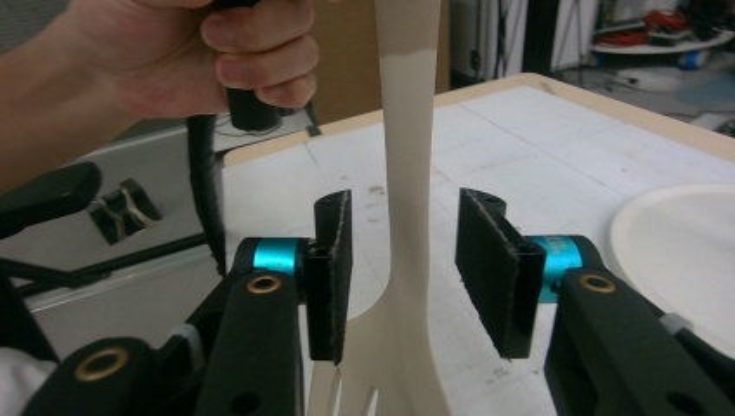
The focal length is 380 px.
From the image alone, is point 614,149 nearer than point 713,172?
No

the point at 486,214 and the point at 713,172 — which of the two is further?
the point at 713,172

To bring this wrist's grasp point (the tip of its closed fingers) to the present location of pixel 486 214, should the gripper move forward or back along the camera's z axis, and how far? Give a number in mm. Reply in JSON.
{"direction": "back", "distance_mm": 19}

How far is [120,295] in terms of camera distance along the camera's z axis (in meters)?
1.31

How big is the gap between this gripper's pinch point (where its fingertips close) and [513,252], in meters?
0.04

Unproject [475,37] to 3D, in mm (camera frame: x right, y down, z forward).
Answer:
(615, -963, 2123)

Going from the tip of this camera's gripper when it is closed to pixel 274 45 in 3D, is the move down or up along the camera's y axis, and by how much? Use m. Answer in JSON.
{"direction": "up", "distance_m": 0.083}

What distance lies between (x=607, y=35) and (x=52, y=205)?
3.21 metres

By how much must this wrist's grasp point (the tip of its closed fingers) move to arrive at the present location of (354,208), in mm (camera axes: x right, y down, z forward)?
(-22, -5, 291)

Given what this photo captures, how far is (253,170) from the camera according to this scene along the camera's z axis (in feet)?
1.68

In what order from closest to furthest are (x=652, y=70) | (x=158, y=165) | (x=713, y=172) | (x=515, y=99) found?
(x=713, y=172) < (x=515, y=99) < (x=158, y=165) < (x=652, y=70)

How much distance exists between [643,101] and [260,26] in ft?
8.29

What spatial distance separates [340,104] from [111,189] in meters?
1.21

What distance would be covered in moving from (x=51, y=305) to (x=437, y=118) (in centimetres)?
150.2

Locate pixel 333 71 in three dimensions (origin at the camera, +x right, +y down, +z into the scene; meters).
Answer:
(-0.157, -0.638, 1.772)

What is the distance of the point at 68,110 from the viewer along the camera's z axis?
20.5 cm

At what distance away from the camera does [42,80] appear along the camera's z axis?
194mm

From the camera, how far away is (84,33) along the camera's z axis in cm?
17.5

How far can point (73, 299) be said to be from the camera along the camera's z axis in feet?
4.35

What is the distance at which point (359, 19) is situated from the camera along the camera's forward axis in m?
1.68

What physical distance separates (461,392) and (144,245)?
1.67 metres

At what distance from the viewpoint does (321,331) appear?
8.1 centimetres

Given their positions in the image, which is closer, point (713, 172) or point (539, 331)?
point (539, 331)

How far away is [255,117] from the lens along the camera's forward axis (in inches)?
7.91

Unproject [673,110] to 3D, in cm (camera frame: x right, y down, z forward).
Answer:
(158.7, -50.5, 193.6)

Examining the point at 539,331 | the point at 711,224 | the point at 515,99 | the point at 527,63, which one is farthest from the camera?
the point at 527,63

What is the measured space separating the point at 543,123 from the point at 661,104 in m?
2.05
